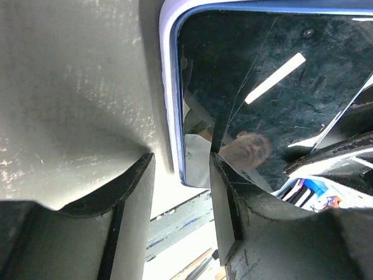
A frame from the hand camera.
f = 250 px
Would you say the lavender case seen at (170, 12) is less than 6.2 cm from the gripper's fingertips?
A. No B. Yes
A.
